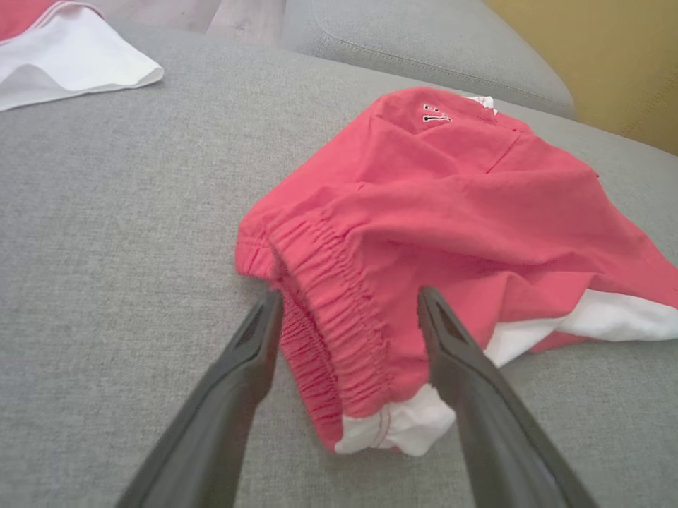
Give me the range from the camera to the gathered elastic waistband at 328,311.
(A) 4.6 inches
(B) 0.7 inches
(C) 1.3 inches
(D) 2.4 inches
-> (A) 4.6 inches
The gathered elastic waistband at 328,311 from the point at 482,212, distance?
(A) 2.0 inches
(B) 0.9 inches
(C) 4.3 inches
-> (C) 4.3 inches
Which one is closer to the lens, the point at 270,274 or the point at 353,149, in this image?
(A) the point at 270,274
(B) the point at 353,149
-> (A) the point at 270,274
